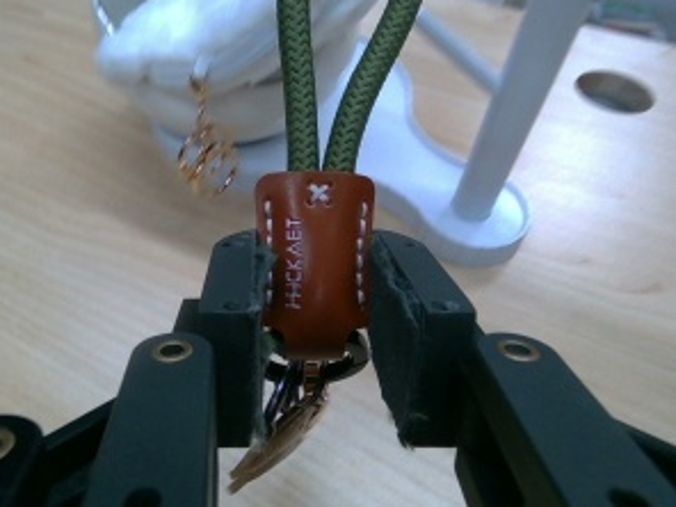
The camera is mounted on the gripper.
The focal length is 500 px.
Width-wise, the orange tag comes in at 1.7 centimetres.
The overall length of the orange tag works out to 3.4 centimetres.
